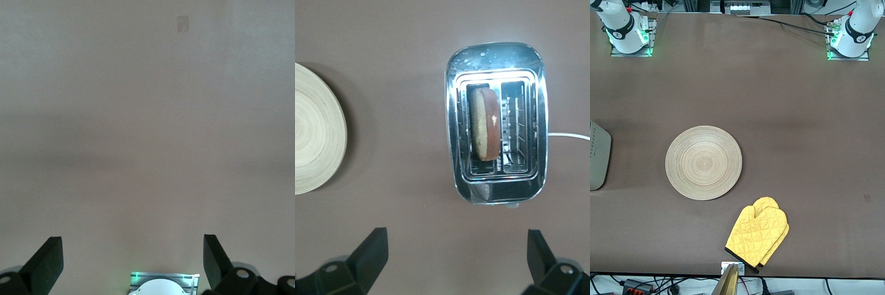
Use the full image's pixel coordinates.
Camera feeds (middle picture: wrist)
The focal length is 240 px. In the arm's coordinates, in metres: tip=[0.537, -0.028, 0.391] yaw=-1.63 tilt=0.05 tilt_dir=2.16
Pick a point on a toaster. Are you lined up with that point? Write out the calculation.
Toaster: pixel (514, 189)
Spot straight below the gripper: (473, 166)
Gap right in the image ~ 0.064 m
Gap up in the image ~ -0.037 m
Image right, in the arm's axes = (cos(yaw), sin(yaw)) = (cos(-1.63), sin(-1.63)) = (-0.059, -0.998)
Image up, in the arm's axes = (-sin(yaw), cos(yaw)) = (0.998, -0.059)
Move = gap right * image right + gap up * image up = 0.064 * (-0.059, -0.998) + (-0.037) * (0.998, -0.059) = (-0.041, -0.062) m
New position = tip + move = (0.537, -0.028) + (-0.041, -0.062) = (0.496, -0.090) m
Length of the move = sqrt((-0.041)**2 + (-0.062)**2) = 0.074 m
Lined up (within 0.02 m)? 0.074 >= 0.02, so no
